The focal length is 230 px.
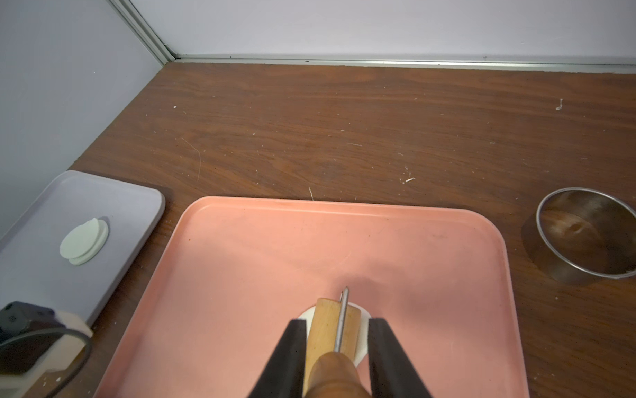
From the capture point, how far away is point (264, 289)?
0.252 m

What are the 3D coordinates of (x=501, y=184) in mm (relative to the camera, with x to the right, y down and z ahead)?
(198, -15, 242)

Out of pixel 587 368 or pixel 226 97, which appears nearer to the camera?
pixel 587 368

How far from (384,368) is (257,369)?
7.98 inches

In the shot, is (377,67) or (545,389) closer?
(545,389)

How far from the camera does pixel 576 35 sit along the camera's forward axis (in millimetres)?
281

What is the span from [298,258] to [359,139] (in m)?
0.169

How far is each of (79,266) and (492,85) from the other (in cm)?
61.2

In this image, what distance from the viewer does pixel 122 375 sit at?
24.7cm

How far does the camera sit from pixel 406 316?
0.680ft

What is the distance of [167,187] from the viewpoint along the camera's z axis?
1.206 feet

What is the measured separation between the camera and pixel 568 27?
0.279 meters

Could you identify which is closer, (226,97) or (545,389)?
(545,389)

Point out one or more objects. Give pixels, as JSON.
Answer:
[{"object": "round steel ring cutter", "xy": [544, 256]}]

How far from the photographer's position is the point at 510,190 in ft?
0.777

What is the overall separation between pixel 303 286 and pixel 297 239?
5.0 centimetres

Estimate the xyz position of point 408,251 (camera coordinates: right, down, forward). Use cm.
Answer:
(9.3, 5.0, 23.3)

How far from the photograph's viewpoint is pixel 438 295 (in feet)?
0.683
